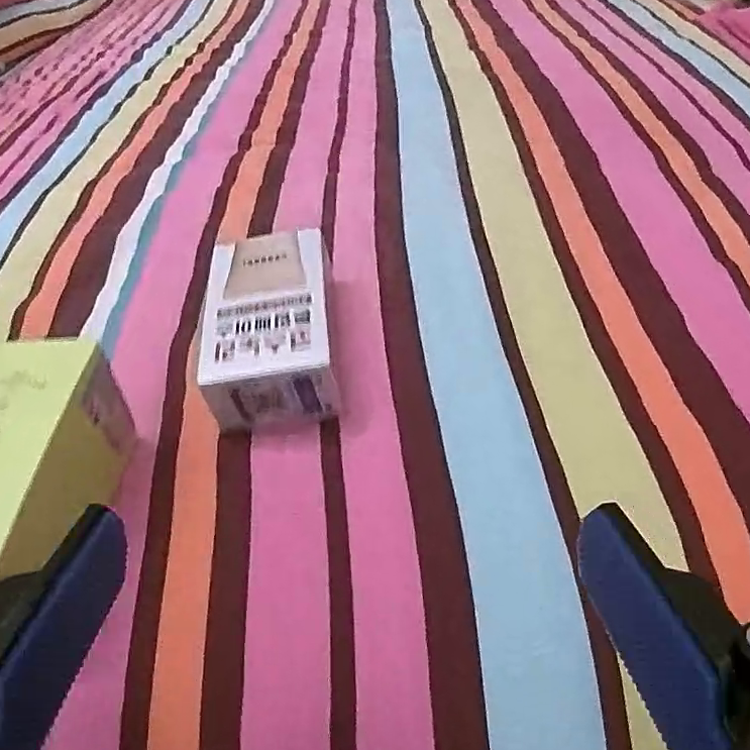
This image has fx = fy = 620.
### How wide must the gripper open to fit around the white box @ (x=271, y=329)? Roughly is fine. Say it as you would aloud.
five centimetres

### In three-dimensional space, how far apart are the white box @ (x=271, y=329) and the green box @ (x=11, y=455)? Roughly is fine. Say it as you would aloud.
ten centimetres

